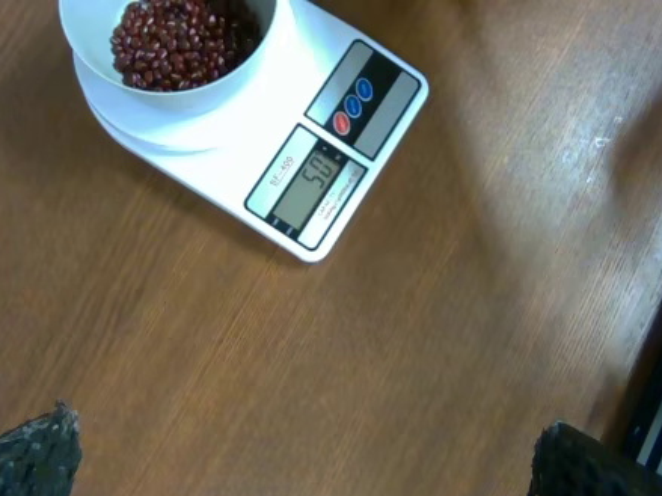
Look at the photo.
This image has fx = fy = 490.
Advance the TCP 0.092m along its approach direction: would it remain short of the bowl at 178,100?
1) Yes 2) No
1)
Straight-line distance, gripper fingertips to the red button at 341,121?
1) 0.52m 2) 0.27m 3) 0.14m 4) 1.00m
2)
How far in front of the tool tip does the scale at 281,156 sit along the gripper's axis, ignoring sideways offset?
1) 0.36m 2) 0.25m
2)
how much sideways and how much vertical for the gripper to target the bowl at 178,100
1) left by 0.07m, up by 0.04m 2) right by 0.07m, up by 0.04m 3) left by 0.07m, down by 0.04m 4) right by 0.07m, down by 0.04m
1)
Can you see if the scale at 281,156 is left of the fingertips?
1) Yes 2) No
1)
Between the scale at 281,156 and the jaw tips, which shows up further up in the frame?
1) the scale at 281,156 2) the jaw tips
1)
